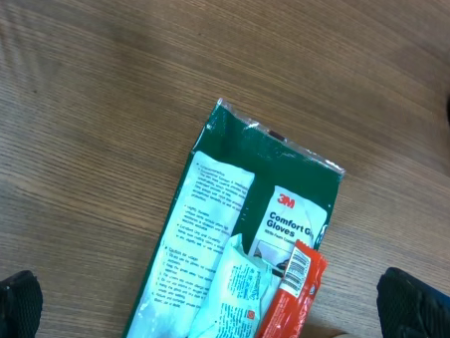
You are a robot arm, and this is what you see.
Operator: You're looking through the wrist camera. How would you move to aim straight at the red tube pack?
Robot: 2.1 in right / 4.3 in down
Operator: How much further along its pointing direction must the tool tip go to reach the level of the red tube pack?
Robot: 3.3 in
